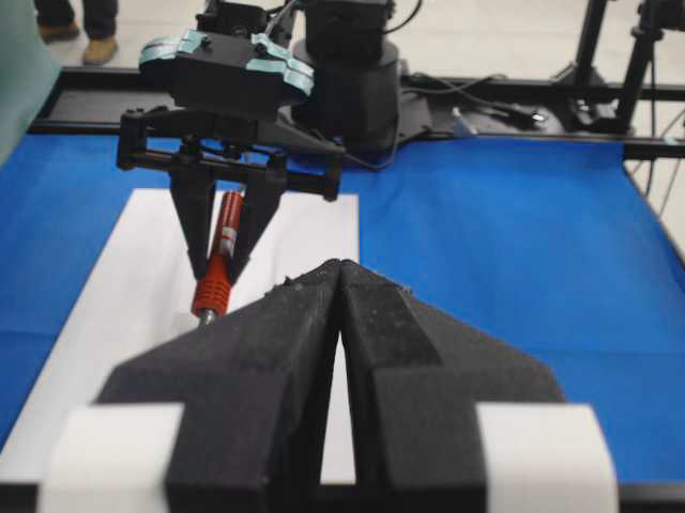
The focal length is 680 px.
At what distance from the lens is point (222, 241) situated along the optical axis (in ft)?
1.527

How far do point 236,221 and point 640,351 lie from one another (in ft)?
1.014

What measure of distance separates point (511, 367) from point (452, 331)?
0.013m

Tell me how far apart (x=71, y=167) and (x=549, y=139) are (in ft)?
1.676

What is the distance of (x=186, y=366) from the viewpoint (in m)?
0.061

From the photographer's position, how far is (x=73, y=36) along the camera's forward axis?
2760mm

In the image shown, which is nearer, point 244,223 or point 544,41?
point 244,223

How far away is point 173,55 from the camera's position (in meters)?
0.376

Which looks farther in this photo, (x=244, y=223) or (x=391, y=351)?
(x=244, y=223)

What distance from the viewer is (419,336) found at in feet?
0.239

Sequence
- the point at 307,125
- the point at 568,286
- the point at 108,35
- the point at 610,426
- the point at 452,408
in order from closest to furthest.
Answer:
the point at 452,408 < the point at 610,426 < the point at 568,286 < the point at 307,125 < the point at 108,35

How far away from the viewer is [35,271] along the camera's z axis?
0.552 m

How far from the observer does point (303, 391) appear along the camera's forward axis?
0.241 feet

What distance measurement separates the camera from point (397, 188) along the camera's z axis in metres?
0.676

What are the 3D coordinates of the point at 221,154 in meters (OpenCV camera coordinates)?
(-0.073, -0.065, 0.456)

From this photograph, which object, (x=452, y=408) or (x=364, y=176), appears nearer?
(x=452, y=408)

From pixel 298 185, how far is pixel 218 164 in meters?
0.054

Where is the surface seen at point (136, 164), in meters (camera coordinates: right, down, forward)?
(-0.127, -0.057, 0.444)

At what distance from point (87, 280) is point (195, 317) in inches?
4.27

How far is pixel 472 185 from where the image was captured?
68.6 centimetres

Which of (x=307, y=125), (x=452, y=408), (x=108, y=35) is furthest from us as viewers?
(x=108, y=35)

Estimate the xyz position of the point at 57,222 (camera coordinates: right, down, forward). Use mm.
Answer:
(-246, -26, 610)

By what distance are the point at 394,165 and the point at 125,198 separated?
0.274 m
